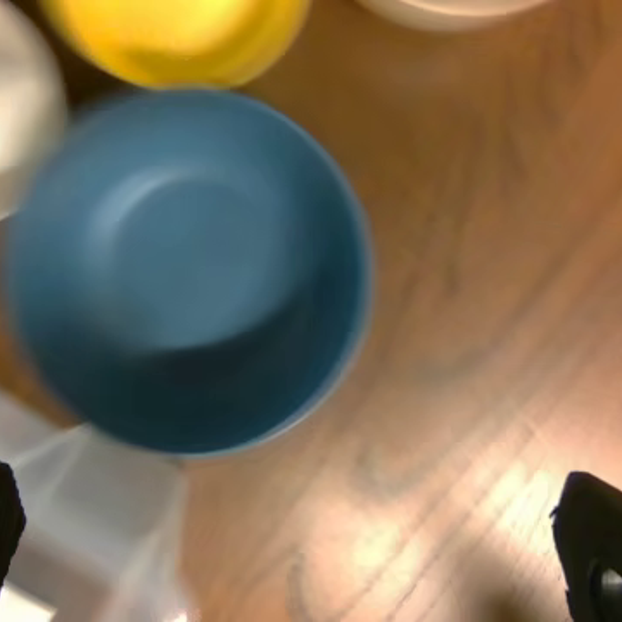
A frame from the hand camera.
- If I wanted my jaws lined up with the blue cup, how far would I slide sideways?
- Close to 5.4 cm to the left.
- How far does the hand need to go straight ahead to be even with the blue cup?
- About 22.7 cm along the axis.
